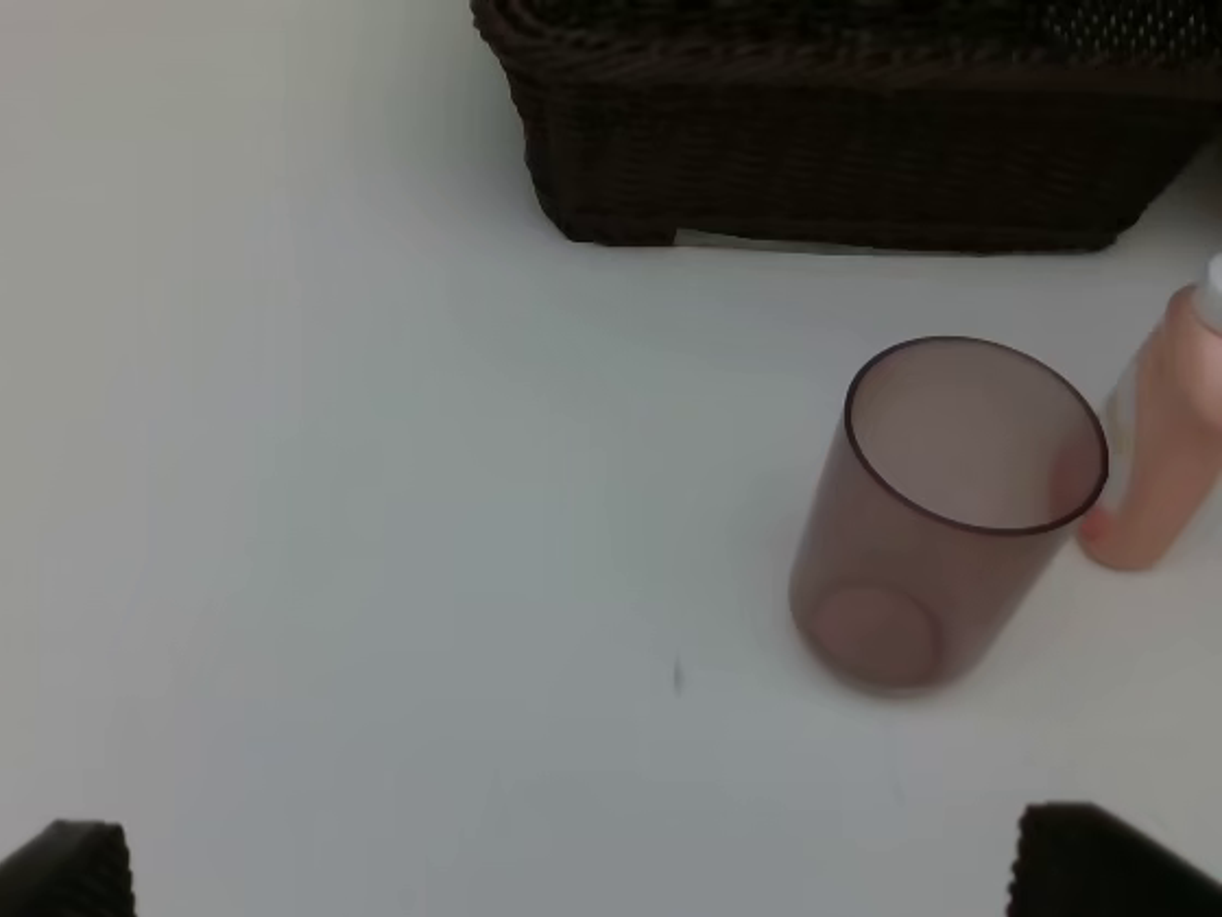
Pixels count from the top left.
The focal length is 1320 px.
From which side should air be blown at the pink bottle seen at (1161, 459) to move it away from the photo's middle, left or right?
Left.

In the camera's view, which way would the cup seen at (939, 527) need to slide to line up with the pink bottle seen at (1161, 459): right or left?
Right.

